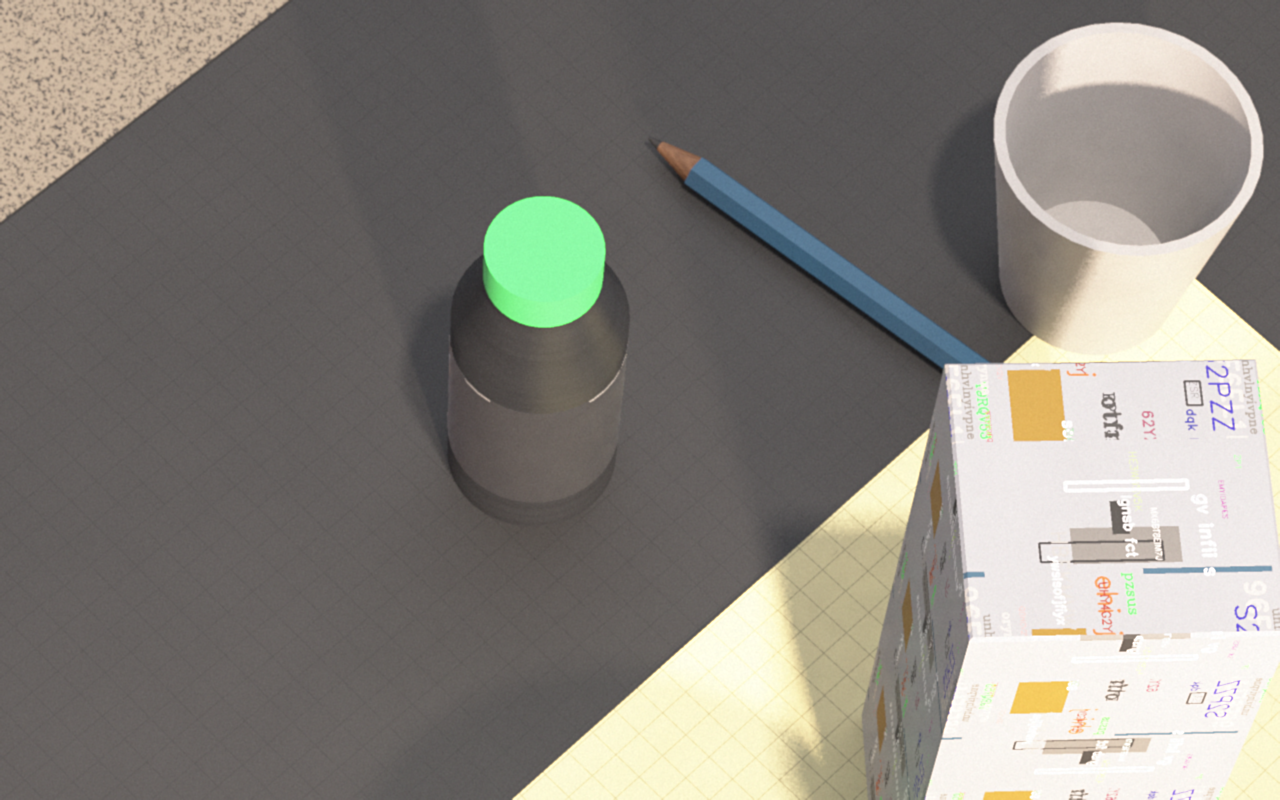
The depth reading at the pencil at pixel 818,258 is 4.0 ft.
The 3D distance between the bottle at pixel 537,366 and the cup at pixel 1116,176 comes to 0.7 ft.
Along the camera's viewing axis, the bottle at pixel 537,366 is 3.7 ft out.
